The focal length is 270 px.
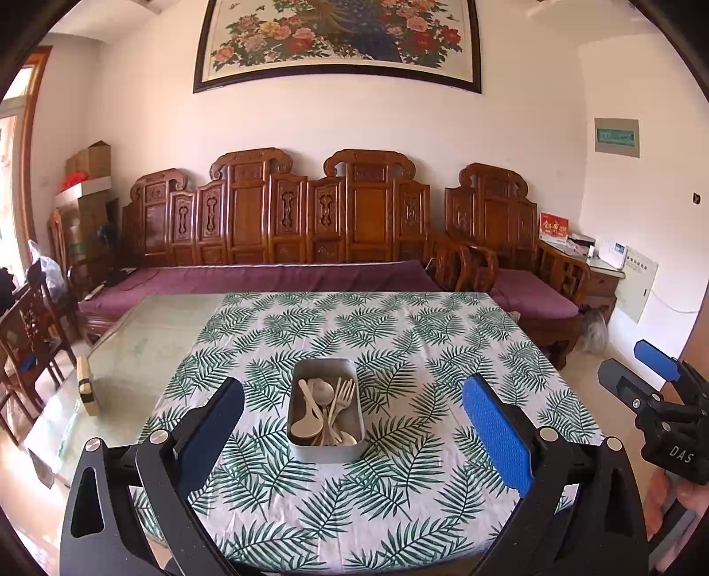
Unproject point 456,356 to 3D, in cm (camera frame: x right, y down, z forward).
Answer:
(25.5, 13.5, 63.7)

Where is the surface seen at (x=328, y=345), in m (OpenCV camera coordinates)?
(-0.064, 0.109, 0.666)

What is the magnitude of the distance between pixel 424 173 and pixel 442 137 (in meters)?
0.27

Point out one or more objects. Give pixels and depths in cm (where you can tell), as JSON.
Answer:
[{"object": "leaf-print tablecloth", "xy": [399, 355], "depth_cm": 63.8}, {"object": "carved wooden sofa", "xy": [284, 222], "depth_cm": 146.2}, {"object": "glass-topped table", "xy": [146, 346]}, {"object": "dining chair", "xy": [31, 337]}, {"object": "grey metal tin", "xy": [326, 450], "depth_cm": 36.1}, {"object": "small wooden block", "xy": [87, 386]}]

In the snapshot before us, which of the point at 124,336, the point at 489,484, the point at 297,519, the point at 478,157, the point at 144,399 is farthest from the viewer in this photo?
the point at 478,157

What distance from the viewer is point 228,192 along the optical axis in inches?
55.08

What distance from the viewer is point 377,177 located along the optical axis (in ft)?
4.66

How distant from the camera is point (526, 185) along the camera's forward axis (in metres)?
1.42

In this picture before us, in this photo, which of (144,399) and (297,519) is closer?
(297,519)

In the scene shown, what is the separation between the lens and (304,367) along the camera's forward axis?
0.54m

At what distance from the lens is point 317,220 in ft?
4.82

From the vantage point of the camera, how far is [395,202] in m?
1.46

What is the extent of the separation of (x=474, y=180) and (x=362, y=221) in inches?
29.86

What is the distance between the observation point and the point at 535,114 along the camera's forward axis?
1235mm

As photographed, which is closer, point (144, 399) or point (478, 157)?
point (144, 399)

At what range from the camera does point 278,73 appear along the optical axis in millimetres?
1135

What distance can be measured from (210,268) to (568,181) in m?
2.52

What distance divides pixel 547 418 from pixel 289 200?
1509 millimetres
